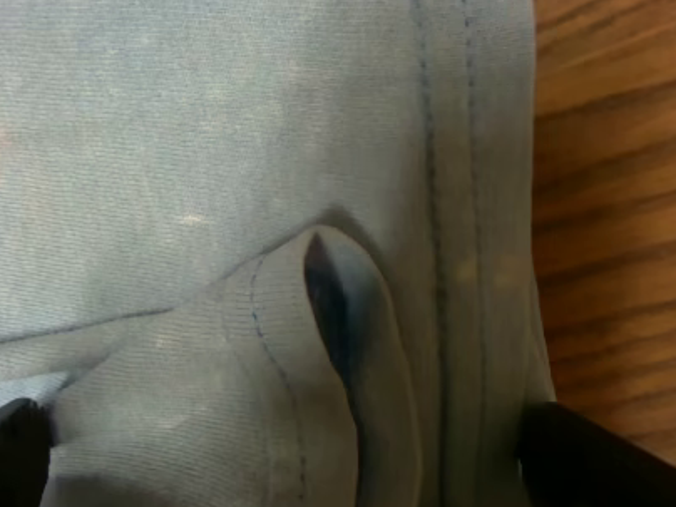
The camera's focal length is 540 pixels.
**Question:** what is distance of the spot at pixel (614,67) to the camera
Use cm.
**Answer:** 9 cm

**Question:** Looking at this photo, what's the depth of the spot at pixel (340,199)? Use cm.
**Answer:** 9 cm

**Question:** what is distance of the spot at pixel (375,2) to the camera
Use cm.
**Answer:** 8 cm

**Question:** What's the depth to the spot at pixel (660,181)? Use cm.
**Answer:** 9 cm

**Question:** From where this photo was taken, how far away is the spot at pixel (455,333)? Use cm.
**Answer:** 9 cm

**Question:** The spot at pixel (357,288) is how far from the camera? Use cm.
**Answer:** 9 cm

